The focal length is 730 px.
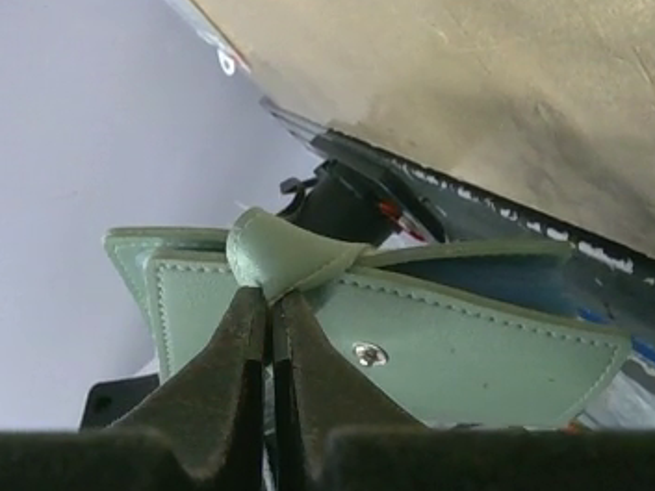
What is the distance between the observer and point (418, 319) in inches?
6.32

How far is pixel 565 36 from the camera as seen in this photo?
0.398 ft

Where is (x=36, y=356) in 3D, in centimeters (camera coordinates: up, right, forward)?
(-12.2, -31.9, 78.0)

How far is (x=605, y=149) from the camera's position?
0.150 m

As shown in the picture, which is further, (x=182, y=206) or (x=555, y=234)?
(x=182, y=206)

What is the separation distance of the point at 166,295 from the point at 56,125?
23.87 inches

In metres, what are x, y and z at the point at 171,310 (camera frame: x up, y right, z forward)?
(-0.016, -0.039, 0.179)

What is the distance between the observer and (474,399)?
0.177m

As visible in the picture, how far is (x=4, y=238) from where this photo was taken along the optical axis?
73.6cm

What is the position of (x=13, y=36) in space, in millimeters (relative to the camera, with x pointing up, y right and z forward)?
(206, -308, 686)

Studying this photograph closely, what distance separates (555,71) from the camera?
0.136 metres

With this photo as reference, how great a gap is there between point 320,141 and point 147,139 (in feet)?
0.819

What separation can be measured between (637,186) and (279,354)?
8.9 centimetres

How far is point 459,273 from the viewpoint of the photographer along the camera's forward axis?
17.6 centimetres

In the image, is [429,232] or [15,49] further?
[15,49]

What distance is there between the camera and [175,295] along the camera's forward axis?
176 millimetres

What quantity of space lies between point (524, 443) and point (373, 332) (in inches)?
5.02

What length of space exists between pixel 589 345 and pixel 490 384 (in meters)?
0.024

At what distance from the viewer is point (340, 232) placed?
48.9 centimetres

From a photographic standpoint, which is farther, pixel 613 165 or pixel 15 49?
pixel 15 49

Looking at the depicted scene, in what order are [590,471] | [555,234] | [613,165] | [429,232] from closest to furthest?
[590,471]
[613,165]
[555,234]
[429,232]

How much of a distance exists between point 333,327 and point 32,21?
646mm

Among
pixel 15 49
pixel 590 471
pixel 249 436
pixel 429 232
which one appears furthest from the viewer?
pixel 15 49
